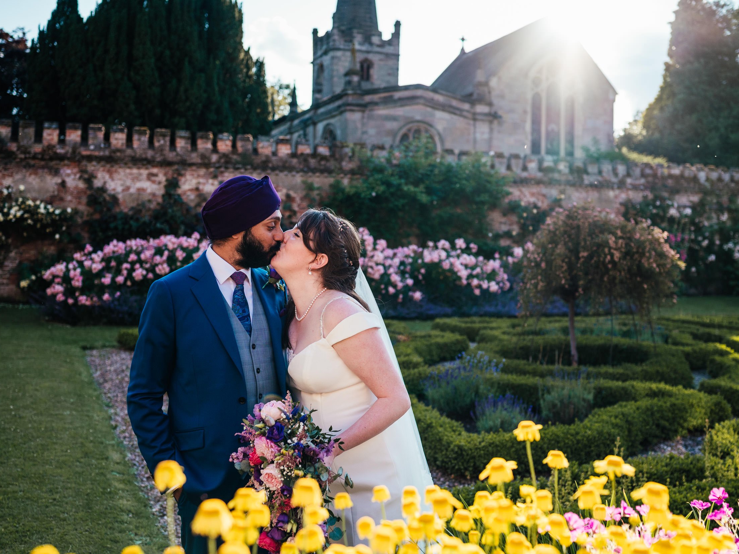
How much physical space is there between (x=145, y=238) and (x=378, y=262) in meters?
6.18

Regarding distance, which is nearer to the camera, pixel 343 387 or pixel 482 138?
pixel 343 387

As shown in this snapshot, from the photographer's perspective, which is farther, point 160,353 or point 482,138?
point 482,138

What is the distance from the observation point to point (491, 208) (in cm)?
1734

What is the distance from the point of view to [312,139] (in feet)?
82.6

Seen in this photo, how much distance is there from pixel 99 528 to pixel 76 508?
33cm

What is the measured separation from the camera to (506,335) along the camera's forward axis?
926 cm

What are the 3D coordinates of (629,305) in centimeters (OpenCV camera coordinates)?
(324, 36, 723)

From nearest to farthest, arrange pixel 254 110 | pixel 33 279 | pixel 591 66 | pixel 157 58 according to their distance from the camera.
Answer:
pixel 33 279 → pixel 157 58 → pixel 254 110 → pixel 591 66

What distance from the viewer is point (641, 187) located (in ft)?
62.8

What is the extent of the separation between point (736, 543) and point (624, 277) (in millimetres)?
5516

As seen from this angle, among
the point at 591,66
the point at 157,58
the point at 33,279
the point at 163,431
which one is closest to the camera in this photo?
the point at 163,431

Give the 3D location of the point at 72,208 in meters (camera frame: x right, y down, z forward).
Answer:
(-7.30, -1.69, 14.39)

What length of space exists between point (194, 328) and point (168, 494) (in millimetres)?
930

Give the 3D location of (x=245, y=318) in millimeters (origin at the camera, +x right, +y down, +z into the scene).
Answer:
(-551, 186, 2584)

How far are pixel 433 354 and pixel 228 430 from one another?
20.3 feet

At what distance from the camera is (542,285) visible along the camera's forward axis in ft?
25.0

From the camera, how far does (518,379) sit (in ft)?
20.6

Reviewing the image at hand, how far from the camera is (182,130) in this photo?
16523 mm

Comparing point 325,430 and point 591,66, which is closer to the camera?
point 325,430

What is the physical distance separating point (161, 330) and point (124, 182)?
13836 mm

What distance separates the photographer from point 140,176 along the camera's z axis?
48.9 ft

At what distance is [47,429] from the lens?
5174mm
